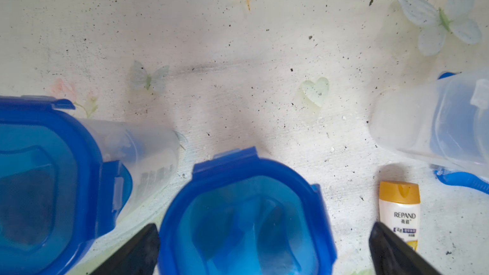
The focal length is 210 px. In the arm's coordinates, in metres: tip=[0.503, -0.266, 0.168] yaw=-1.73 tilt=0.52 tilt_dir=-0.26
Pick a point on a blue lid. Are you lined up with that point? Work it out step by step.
Blue lid: pixel (48, 197)
Spot straight below the gripper: (266, 226)
Offset right in the picture: about -0.100 m
Offset up in the picture: about 0.015 m
Picture right, in the arm's axes = (cos(yaw), sin(yaw)) = (cos(-1.73), sin(-1.73)) = (-0.159, -0.987)
Picture up, in the arm's axes = (-sin(yaw), cos(yaw)) = (0.987, -0.159)
Move = offset right * picture right + offset up * picture up = -0.100 * (-0.159, -0.987) + 0.015 * (0.987, -0.159) = (0.031, 0.096) m
Target = tip + move = (0.503, -0.266) + (0.031, 0.096) = (0.534, -0.170) m
Length of the move = sqrt(0.031^2 + 0.096^2) = 0.101 m
Lined up (within 0.02 m)? 0.101 >= 0.02, so no
